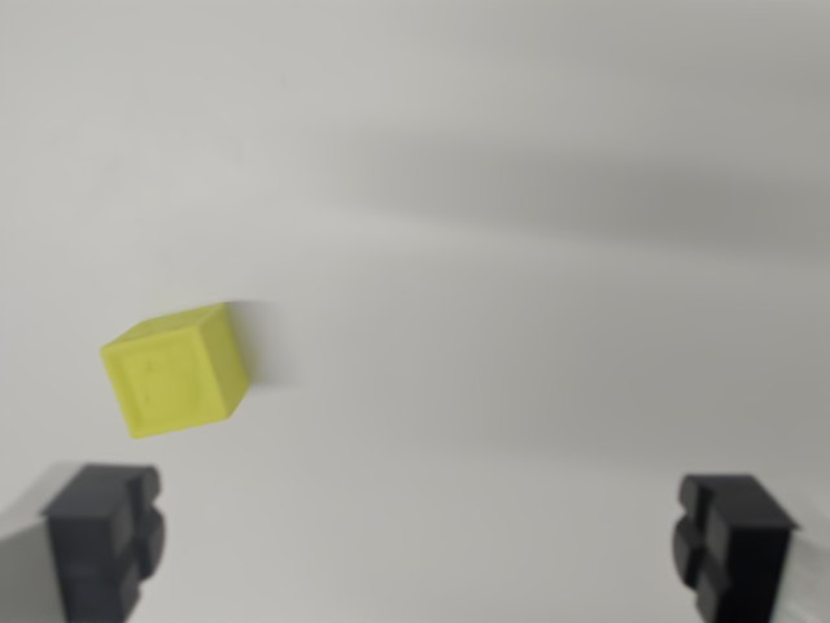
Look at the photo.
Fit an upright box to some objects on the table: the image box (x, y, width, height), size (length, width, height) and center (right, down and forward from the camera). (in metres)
1. yellow cube: [101, 304, 148, 133], [0.058, 0.057, 0.051], [-0.132, 0.030, 0.379] m

